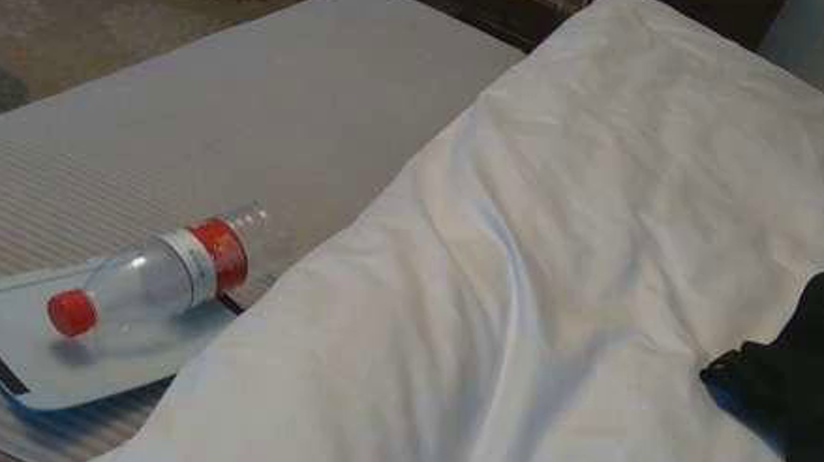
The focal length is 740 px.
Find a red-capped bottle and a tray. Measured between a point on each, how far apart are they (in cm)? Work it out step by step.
Red-capped bottle: at (158, 275), depth ~ 56.7 cm
Tray: at (10, 363), depth ~ 50.6 cm
Difference across the image ~ 10.0 cm
Depth difference = 56.7 - 50.6 = 6.1 cm
Distance = sqrt(difference across the image**2 + depth difference**2) = sqrt(10.0**2 + 6.1**2) = 11.7 cm
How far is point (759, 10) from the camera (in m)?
2.781
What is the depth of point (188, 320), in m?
0.599
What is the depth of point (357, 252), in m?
0.469
